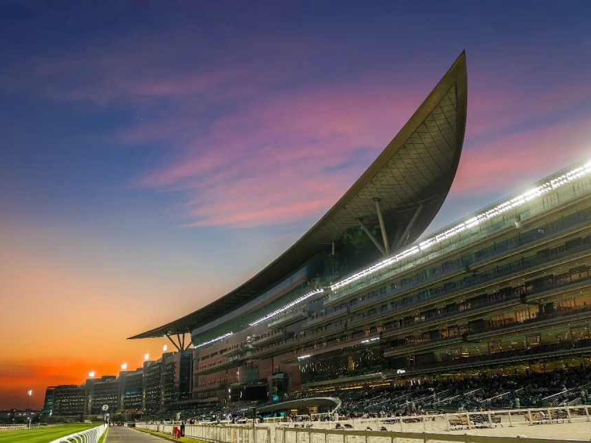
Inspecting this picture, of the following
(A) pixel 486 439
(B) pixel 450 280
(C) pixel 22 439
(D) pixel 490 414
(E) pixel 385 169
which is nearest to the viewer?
(A) pixel 486 439

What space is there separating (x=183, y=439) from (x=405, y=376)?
43746 mm

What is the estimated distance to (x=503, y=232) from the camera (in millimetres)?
56860

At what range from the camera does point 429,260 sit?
224 ft

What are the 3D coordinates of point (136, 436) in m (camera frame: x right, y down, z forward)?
(-15.12, 20.49, 49.08)

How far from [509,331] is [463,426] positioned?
26.3 m

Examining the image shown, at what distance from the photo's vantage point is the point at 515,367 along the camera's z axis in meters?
58.8

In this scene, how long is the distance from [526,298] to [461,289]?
9.12 metres

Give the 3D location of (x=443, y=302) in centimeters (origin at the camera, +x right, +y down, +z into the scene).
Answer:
(1892, 1045, 6726)

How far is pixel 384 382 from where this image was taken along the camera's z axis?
78043 millimetres

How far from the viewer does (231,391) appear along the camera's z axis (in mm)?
25264

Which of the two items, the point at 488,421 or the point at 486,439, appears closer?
the point at 486,439

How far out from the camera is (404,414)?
43783 millimetres

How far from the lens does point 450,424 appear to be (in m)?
34.7

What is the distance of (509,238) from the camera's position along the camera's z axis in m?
57.7

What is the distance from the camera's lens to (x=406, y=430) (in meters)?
32.6

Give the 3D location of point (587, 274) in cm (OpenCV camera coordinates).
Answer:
(2771, 504, 5023)

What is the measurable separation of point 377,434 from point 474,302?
177 ft

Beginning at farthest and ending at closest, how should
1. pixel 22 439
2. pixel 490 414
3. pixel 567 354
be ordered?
pixel 567 354
pixel 22 439
pixel 490 414

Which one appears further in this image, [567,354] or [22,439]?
[567,354]

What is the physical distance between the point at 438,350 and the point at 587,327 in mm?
21900

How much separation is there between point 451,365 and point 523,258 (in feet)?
54.0

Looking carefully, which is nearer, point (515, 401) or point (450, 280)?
point (515, 401)
